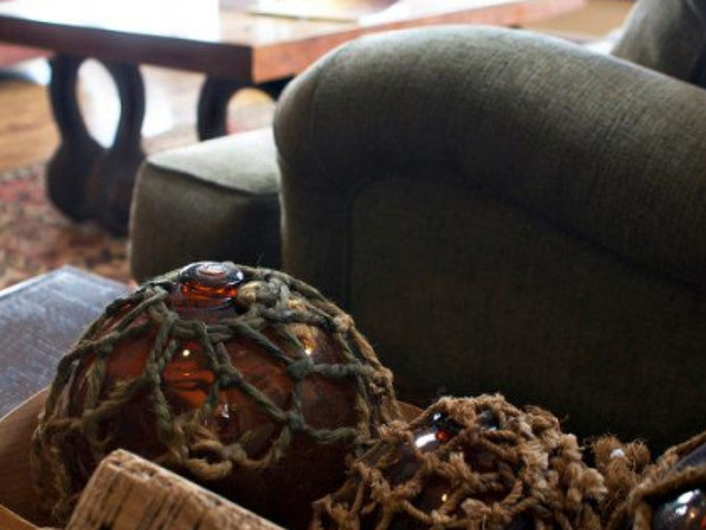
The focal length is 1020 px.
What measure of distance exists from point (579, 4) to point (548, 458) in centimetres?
227

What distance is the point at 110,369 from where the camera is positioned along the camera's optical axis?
49 cm

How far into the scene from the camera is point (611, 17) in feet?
12.2

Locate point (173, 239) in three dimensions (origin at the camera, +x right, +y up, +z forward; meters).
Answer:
(-0.21, 0.03, 1.19)

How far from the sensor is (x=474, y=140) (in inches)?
33.7

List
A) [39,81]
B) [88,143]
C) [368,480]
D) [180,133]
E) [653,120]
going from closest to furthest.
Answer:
1. [368,480]
2. [653,120]
3. [88,143]
4. [180,133]
5. [39,81]

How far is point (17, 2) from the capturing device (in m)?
2.21

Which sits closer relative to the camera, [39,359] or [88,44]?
[39,359]

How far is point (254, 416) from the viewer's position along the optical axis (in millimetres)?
478

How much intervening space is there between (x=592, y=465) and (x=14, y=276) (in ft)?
5.31

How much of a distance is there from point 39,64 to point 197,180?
125 inches

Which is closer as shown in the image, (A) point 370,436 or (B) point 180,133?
(A) point 370,436

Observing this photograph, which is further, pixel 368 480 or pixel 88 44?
pixel 88 44

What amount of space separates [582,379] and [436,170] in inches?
8.8

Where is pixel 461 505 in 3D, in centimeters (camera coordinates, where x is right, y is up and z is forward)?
(5, -10, 44)

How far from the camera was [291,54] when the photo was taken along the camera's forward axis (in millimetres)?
1736

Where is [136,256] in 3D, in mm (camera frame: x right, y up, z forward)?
(-266, 10, 1252)

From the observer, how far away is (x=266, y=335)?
19.7 inches

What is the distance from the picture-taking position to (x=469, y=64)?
0.87 meters

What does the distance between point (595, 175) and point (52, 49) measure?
1.45 metres

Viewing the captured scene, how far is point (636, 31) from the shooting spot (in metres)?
1.03

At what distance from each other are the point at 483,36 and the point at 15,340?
1.62ft

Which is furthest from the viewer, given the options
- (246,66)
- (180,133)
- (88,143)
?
(180,133)
